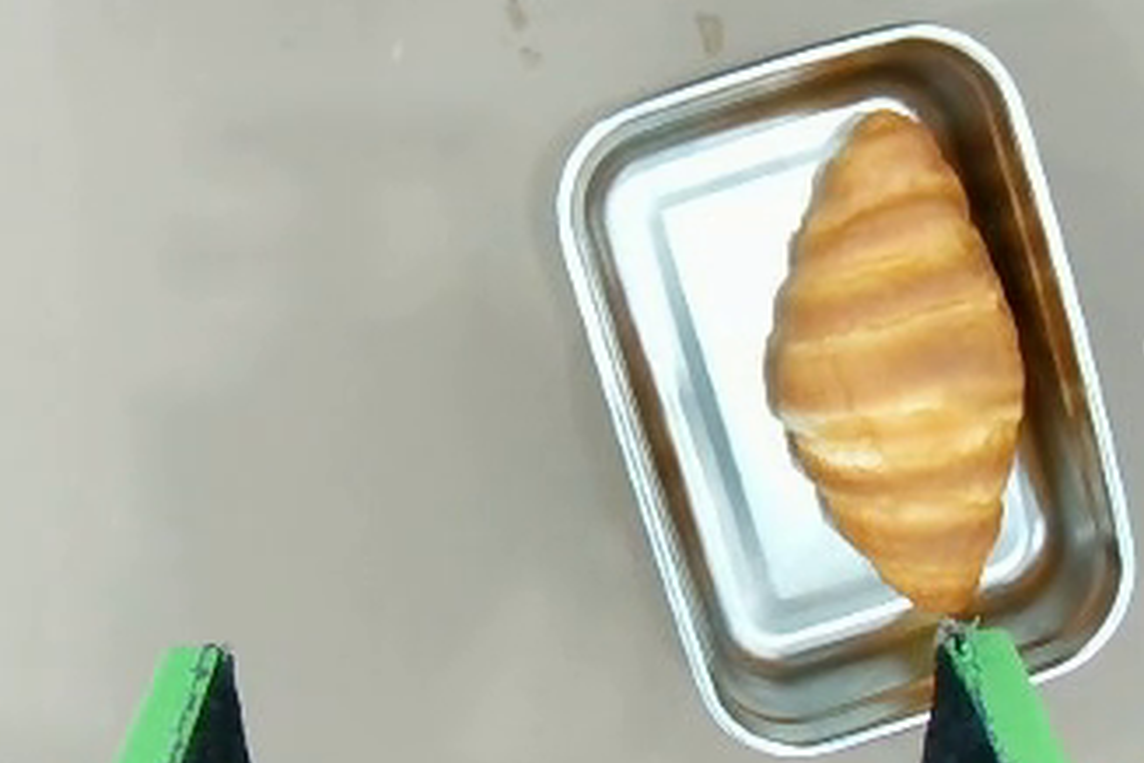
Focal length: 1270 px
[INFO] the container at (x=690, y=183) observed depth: 37 centimetres.
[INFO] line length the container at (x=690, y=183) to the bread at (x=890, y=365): 8 centimetres.
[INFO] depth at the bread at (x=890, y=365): 33 centimetres.
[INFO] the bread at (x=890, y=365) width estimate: 7 centimetres.
